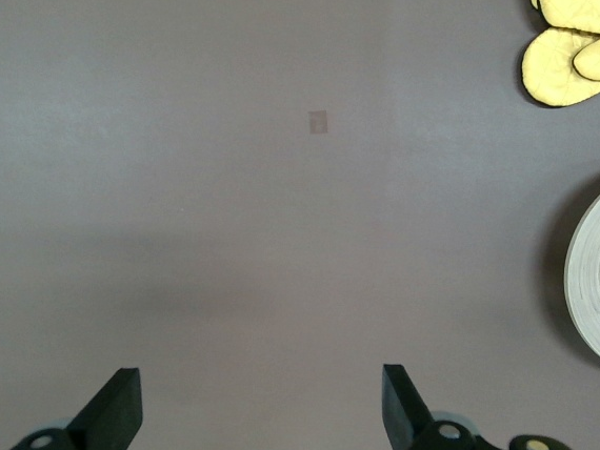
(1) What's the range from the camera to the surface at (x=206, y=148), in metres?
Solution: 0.551
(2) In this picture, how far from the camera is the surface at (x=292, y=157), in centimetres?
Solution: 55.0
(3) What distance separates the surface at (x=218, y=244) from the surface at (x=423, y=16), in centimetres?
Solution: 40.7
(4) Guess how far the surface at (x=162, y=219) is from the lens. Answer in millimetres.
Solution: 562
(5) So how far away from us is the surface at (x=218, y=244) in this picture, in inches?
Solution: 22.2
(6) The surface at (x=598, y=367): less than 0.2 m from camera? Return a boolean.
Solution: false
